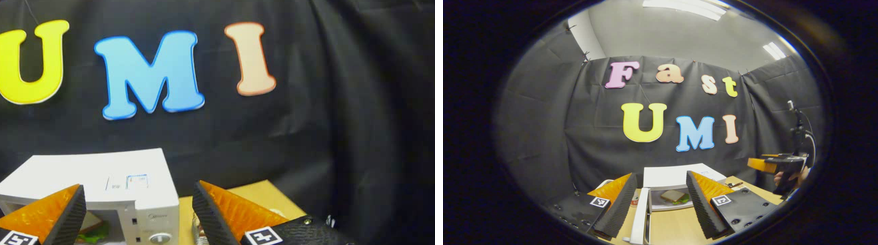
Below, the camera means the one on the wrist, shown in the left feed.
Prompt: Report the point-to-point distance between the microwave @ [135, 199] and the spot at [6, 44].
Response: 27.2 inches.

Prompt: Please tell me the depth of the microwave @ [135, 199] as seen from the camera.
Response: 13.5 inches.

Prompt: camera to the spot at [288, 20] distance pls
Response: 31.7 inches.

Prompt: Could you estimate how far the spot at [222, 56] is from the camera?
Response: 28.4 inches.

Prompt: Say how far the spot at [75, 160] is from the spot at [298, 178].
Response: 33.7 inches.

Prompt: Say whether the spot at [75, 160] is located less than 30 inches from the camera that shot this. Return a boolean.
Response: True

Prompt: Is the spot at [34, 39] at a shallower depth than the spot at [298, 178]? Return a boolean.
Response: True

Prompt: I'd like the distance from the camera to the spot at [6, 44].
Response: 15.2 inches.

